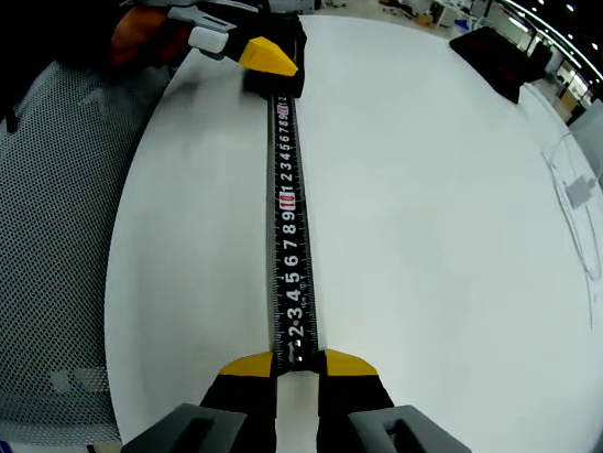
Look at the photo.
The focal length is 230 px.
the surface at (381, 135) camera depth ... 19.3 centimetres
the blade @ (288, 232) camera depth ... 13.7 centimetres
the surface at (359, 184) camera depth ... 17.0 centimetres
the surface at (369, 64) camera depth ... 25.1 centimetres
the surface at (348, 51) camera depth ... 26.7 centimetres
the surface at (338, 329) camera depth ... 13.0 centimetres
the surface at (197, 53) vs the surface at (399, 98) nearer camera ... the surface at (399, 98)
